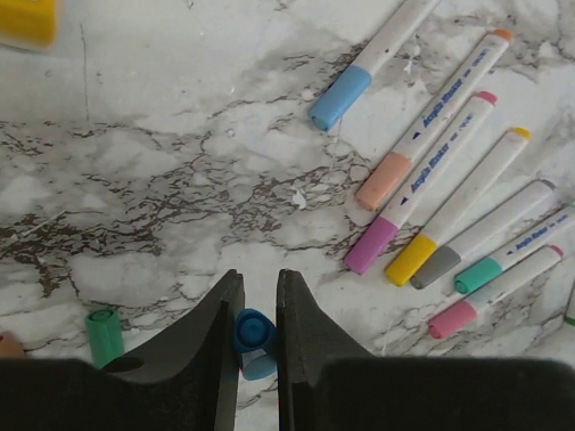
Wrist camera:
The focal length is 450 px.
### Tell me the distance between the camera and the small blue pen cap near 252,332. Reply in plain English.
Estimated at 0.119 meters.

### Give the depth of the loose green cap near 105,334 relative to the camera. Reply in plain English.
The camera is 0.167 meters from the loose green cap near 105,334.

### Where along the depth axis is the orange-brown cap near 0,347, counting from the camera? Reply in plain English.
0.152 meters or so.

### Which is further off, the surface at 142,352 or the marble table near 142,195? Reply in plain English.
The marble table near 142,195 sits farther back.

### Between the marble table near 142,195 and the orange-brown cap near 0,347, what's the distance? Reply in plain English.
Estimated: 0.072 meters.

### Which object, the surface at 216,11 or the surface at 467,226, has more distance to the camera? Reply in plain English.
The surface at 467,226 is further away.

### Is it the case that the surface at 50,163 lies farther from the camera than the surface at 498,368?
Yes.

